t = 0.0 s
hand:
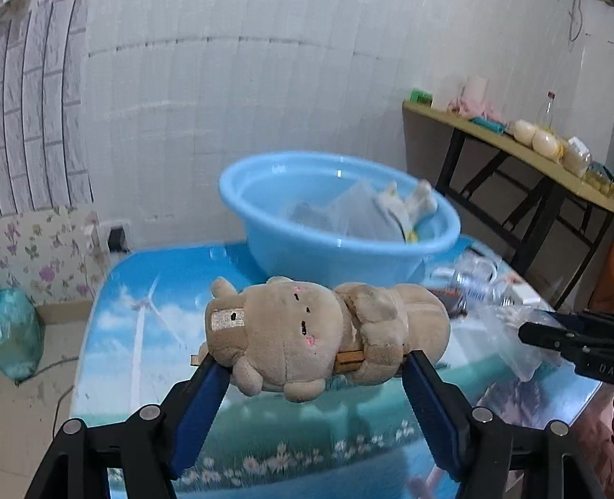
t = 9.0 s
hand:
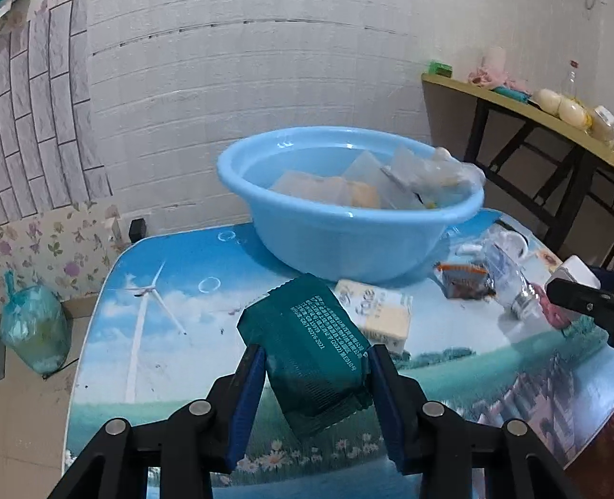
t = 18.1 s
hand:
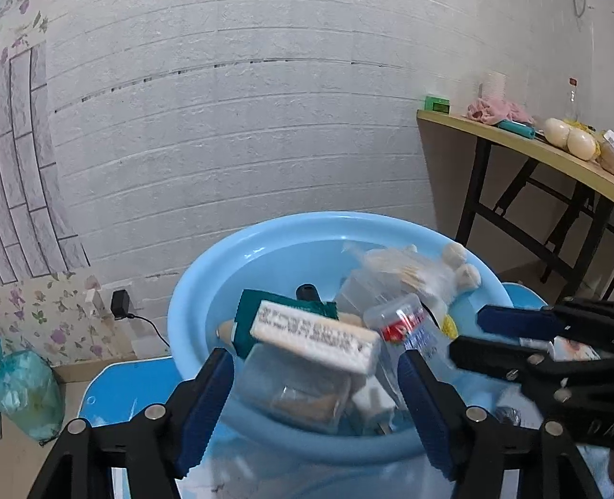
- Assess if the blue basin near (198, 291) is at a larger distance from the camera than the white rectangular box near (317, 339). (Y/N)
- Y
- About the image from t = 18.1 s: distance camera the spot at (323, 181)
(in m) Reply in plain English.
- The camera sees the spot at (323, 181) at a depth of 0.712 m.
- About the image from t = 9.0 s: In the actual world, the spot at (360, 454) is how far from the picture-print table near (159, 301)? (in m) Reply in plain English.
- The vector from the spot at (360, 454) to the picture-print table near (159, 301) has a length of 0.208 m.
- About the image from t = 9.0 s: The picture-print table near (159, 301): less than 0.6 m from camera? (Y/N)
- Y
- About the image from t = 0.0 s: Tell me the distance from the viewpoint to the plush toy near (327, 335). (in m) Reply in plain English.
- From the lens, the plush toy near (327, 335) is about 0.099 m away.
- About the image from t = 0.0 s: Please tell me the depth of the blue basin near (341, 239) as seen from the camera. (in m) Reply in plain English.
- The blue basin near (341, 239) is at a depth of 0.202 m.
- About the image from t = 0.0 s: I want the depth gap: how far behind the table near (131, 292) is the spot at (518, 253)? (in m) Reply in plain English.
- The extra depth of the spot at (518, 253) over the table near (131, 292) is 0.358 m.
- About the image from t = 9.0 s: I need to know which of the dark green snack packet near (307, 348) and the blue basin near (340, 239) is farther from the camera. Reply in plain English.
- Between the dark green snack packet near (307, 348) and the blue basin near (340, 239), the one lying at greater depth is the blue basin.
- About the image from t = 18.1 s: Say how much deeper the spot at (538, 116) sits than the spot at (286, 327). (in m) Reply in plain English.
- The additional distance from the camera to the spot at (538, 116), beyond the spot at (286, 327), is 0.639 m.
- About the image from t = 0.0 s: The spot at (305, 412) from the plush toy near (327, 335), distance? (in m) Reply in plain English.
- The spot at (305, 412) and the plush toy near (327, 335) sit about 0.121 m from each other.
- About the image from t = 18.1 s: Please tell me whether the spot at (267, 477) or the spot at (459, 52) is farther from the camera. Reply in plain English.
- Out of the spot at (267, 477) and the spot at (459, 52), the one further from the camera is the spot at (459, 52).
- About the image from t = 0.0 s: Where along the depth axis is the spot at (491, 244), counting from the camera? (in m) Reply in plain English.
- From the lens, the spot at (491, 244) is about 1.349 m away.
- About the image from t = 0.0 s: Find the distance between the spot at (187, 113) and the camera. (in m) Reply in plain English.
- The estimated depth of the spot at (187, 113) from the camera is 0.629 m.
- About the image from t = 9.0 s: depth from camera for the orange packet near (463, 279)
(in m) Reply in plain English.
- The orange packet near (463, 279) lies at roughly 0.231 m from the camera.
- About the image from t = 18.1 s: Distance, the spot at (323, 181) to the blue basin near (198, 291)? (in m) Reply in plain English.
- The real-world distance between the spot at (323, 181) and the blue basin near (198, 291) is approximately 0.548 m.
